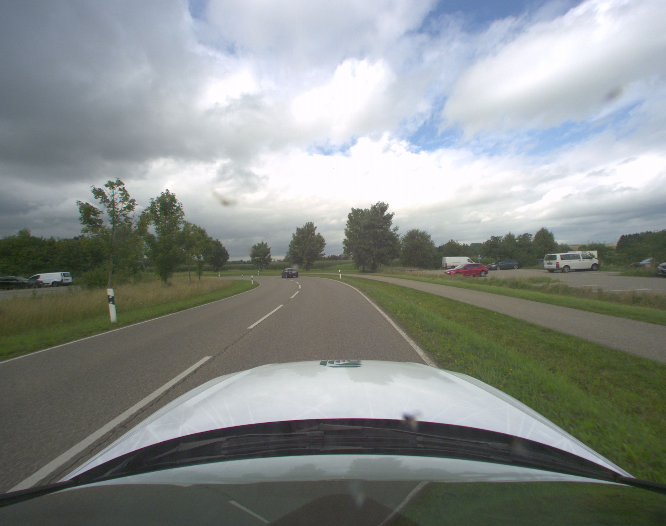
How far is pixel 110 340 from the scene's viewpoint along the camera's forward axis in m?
5.70

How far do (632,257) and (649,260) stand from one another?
6557 mm

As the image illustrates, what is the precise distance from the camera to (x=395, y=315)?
24.4ft

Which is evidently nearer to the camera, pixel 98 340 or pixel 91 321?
pixel 98 340

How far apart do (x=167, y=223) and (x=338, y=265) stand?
45496 millimetres

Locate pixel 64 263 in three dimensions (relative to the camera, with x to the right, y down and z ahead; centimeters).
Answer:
(-4086, 7, 3971)

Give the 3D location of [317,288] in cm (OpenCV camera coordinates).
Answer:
(-100, 170, 1721)

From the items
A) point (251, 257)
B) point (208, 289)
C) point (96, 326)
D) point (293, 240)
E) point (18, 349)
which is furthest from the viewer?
point (251, 257)

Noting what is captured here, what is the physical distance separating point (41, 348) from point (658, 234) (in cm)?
6303

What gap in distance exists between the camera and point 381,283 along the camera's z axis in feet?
70.0

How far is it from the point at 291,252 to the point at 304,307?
48.4 meters

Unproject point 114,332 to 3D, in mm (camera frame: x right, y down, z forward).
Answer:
(-5314, 1676, 6322)

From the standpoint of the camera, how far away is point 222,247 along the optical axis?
78505mm

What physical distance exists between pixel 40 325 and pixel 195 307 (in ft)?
13.7

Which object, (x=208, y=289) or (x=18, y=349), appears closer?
(x=18, y=349)

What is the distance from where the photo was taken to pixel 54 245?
39920 millimetres

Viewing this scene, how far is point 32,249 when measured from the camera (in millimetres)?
37985

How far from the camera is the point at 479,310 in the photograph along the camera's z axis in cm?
884

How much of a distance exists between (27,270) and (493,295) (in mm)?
55638

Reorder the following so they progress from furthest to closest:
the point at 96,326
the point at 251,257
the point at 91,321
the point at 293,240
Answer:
the point at 251,257 > the point at 293,240 > the point at 91,321 > the point at 96,326

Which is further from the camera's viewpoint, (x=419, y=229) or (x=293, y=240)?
(x=293, y=240)

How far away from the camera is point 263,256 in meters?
69.4

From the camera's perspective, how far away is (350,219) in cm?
4327
